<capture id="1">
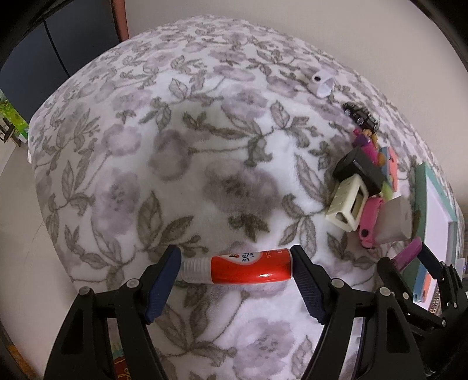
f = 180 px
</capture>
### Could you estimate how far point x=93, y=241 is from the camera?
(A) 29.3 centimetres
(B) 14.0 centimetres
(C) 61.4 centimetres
(B)

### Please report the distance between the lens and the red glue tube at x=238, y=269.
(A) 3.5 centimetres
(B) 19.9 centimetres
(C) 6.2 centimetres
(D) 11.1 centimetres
(D)

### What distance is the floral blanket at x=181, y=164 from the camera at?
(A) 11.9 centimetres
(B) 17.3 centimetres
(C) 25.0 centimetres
(B)

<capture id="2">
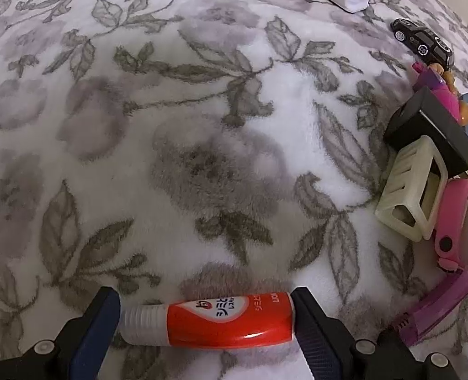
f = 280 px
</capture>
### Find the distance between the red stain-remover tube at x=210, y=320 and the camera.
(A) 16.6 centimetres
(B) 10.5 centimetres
(B)

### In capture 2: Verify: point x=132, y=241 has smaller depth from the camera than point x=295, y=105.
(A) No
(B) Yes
(B)

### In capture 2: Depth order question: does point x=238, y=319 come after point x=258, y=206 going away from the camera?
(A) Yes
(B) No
(B)

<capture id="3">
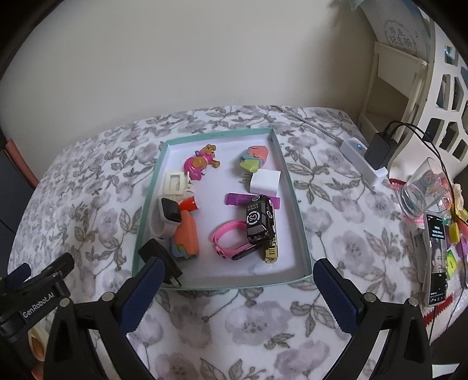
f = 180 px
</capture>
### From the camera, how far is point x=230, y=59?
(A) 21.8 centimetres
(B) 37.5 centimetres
(B)

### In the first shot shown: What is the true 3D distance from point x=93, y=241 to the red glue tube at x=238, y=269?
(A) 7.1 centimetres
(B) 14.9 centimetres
(B)

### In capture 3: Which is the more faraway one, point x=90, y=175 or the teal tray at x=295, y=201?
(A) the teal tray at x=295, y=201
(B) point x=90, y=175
(B)

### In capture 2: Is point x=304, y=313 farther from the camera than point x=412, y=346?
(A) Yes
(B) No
(B)

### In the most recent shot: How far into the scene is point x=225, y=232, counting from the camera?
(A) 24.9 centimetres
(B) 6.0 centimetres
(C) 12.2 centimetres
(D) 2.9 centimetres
(A)

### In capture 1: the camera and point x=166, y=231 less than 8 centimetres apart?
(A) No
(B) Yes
(A)

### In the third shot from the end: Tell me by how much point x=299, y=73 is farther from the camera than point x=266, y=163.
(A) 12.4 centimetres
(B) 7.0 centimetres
(B)

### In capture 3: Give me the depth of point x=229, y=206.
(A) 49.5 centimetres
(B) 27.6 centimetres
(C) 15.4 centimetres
(B)

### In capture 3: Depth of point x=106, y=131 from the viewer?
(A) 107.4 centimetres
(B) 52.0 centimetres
(B)

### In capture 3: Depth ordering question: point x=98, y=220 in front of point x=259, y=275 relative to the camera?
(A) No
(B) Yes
(A)

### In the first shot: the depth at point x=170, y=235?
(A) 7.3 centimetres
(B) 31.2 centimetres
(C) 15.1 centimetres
(C)

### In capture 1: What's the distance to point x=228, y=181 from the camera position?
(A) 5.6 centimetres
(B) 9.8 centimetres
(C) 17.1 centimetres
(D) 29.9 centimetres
(C)

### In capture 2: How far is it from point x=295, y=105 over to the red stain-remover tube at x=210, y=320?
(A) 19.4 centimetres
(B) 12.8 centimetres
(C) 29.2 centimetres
(B)

